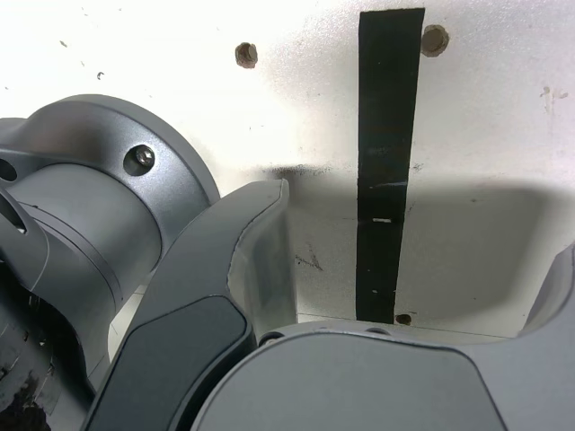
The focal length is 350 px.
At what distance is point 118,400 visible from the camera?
5.9 cm

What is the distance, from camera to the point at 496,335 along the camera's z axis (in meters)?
0.179

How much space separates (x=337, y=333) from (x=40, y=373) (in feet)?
0.315

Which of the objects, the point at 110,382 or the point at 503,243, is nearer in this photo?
the point at 110,382

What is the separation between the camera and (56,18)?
136mm

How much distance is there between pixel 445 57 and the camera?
0.376 ft

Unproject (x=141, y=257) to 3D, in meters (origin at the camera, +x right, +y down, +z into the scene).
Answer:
(-0.060, 0.017, 0.147)

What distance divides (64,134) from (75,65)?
29 millimetres

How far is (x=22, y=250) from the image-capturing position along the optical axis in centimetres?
10.1

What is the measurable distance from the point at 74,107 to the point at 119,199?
4.4 cm

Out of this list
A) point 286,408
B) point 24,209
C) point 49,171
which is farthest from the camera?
point 49,171

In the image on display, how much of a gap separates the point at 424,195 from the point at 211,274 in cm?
10.0

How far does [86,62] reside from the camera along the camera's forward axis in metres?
0.143

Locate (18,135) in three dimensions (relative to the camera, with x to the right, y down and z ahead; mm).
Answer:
(-115, -35, 149)

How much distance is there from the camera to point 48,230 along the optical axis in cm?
11.6

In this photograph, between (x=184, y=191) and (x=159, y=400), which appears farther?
(x=184, y=191)

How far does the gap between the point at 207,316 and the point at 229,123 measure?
9.5 centimetres

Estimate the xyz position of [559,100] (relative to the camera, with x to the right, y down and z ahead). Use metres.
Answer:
(0.090, -0.038, 0.114)

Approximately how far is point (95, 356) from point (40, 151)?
0.087 metres

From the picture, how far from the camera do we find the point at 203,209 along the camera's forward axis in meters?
0.159

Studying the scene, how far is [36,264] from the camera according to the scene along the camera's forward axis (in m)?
0.105

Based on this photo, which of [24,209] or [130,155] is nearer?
[24,209]

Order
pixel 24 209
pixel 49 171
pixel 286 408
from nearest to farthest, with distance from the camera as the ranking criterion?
1. pixel 286 408
2. pixel 24 209
3. pixel 49 171
